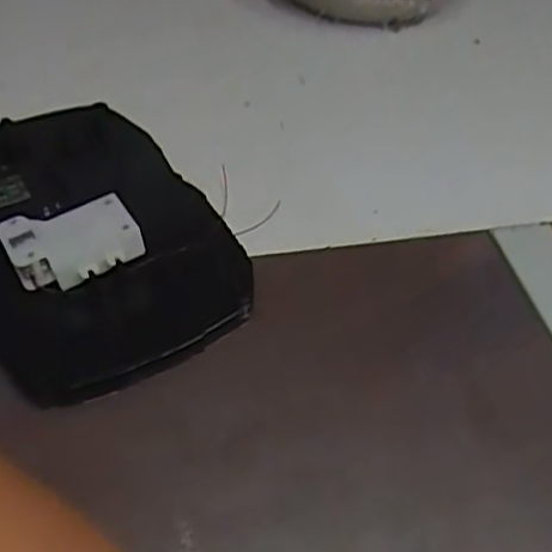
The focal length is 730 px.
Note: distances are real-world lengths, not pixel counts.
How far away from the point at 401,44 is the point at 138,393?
401 mm

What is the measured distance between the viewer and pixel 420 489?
0.32m

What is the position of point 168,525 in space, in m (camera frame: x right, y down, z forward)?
(-0.046, 0.106, 0.307)

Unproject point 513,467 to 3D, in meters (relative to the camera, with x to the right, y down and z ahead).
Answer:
(0.107, 0.087, 0.333)

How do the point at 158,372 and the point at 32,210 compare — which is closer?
the point at 158,372

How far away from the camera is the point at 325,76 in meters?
0.57

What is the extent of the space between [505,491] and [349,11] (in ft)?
1.37

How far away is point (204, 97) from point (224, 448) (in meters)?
0.64

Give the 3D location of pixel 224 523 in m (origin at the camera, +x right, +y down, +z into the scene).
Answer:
(-0.022, 0.106, 0.309)

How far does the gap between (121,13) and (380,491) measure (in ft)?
1.87

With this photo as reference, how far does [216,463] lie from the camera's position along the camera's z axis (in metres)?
0.32

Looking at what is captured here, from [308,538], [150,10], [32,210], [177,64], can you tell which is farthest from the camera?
[177,64]

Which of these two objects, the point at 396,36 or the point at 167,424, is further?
the point at 396,36

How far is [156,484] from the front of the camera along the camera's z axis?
31.7cm

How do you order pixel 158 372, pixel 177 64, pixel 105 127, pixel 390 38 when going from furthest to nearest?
pixel 177 64, pixel 390 38, pixel 105 127, pixel 158 372

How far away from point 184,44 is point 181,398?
551mm

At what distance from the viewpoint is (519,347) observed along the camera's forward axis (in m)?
0.37

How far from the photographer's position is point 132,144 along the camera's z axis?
469 millimetres

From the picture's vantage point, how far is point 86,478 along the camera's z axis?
1.031ft

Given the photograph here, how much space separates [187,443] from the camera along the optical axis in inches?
12.96

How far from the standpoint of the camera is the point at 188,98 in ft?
2.86

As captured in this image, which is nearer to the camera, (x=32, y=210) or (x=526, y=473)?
(x=526, y=473)

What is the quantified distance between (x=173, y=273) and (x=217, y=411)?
0.309 feet
